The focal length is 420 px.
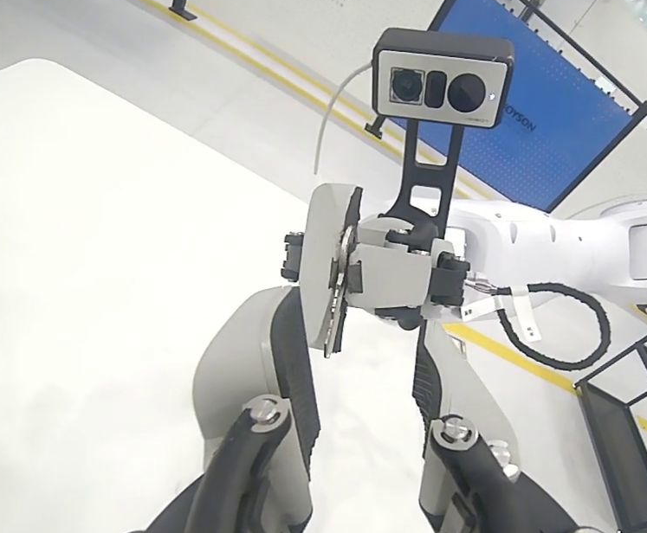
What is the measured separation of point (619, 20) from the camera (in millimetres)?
4631

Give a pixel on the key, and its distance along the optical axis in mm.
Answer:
(332, 304), 145 mm

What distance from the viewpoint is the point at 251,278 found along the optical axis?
1.617 feet

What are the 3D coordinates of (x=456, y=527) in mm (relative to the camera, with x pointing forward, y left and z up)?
(71, -25, -50)

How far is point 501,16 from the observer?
8.574ft

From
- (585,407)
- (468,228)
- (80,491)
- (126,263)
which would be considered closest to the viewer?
(80,491)

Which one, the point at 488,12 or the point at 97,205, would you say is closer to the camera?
the point at 97,205

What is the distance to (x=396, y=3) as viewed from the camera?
2.71 metres

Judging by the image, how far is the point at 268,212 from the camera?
2.001ft

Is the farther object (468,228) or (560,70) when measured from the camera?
(560,70)

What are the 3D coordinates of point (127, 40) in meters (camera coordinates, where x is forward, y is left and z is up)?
(2.299, 0.961, 1.109)

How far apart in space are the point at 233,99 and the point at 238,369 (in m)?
2.55

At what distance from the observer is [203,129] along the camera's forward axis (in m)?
2.09

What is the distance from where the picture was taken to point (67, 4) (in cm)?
226.5

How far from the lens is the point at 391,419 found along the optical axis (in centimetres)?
44.4

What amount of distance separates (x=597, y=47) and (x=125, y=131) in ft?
19.25

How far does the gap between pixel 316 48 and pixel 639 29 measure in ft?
13.43

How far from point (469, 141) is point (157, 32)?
2.06m
